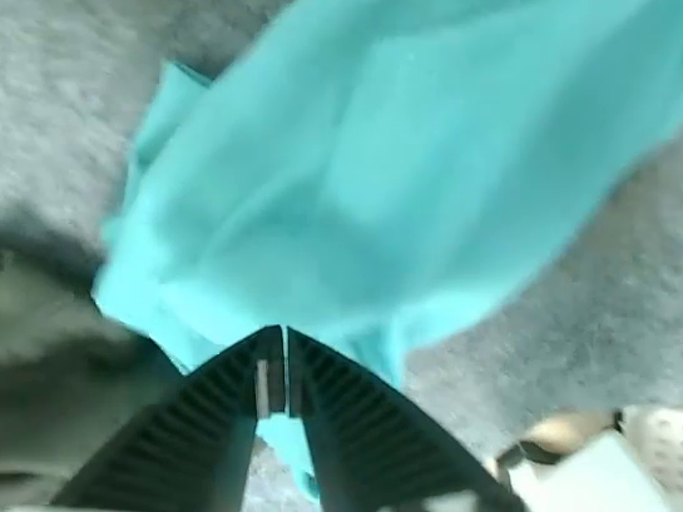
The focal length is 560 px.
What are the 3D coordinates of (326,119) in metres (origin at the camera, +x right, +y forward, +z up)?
(-0.004, 0.154, 0.037)

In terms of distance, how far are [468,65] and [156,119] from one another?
0.289 ft

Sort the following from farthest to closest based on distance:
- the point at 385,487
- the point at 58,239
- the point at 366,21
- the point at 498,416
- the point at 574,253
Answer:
the point at 498,416 → the point at 574,253 → the point at 58,239 → the point at 366,21 → the point at 385,487

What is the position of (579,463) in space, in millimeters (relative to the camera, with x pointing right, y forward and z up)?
(89, 219, -78)

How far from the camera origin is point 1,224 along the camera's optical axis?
172 mm

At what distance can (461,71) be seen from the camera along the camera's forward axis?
0.487 ft

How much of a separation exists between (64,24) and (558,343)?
19.0cm

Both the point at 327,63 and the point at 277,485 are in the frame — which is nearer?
the point at 327,63

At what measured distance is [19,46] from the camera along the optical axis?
150mm

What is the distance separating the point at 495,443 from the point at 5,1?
22.4 cm

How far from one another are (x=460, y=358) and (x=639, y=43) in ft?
0.383

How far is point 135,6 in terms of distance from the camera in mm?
148

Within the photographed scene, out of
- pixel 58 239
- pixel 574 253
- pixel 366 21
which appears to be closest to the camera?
pixel 366 21

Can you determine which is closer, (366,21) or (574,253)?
(366,21)

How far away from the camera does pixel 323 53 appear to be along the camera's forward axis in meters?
0.148

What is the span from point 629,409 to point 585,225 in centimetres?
8.1

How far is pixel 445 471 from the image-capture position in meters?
0.087

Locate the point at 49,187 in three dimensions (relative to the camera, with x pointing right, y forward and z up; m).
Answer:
(-0.089, 0.168, 0.021)

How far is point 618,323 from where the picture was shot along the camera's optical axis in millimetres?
209

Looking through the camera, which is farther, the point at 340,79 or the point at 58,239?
the point at 58,239

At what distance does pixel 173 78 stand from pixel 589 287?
0.154m

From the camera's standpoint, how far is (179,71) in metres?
0.155

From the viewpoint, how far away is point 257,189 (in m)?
0.155
